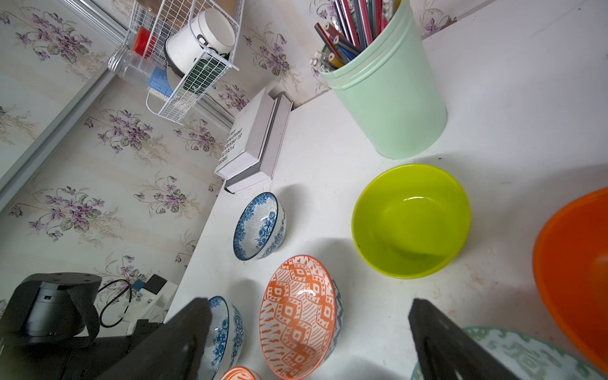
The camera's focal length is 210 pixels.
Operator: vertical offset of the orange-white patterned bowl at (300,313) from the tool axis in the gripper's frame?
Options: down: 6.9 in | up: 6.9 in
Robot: down: 6.9 in
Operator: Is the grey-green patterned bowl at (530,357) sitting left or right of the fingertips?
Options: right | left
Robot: right
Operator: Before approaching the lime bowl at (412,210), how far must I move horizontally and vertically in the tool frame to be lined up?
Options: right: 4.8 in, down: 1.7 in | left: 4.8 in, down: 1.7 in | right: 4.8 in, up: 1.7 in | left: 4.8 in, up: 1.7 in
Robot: right: 4.8 in, down: 1.7 in
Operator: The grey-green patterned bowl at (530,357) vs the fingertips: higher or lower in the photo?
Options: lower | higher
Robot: lower
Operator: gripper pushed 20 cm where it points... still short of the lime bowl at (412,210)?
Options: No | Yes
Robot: No
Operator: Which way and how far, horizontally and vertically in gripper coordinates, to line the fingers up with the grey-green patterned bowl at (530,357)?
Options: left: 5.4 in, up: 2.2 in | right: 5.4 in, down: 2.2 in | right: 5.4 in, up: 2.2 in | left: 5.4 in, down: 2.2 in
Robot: right: 5.4 in, down: 2.2 in
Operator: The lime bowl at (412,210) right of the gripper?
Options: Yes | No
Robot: Yes
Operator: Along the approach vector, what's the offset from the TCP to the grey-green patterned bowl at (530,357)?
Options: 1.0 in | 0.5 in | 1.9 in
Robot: 0.5 in
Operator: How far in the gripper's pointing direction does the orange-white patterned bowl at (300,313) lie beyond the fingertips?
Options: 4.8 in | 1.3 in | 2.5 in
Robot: 4.8 in
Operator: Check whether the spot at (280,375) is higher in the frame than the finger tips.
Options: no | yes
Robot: no
